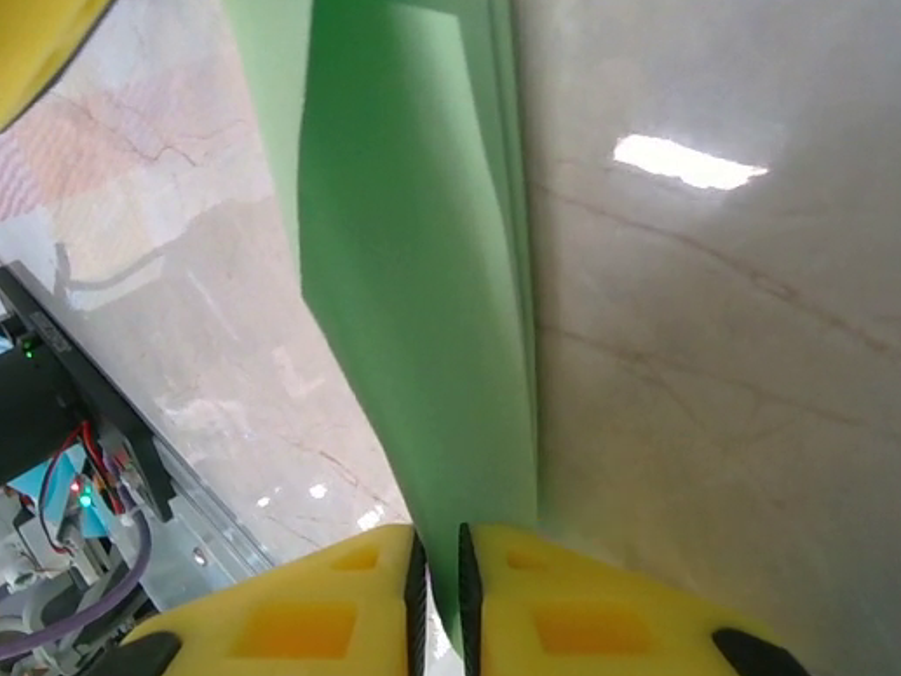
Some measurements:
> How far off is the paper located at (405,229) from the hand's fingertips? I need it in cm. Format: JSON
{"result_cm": 4.8}
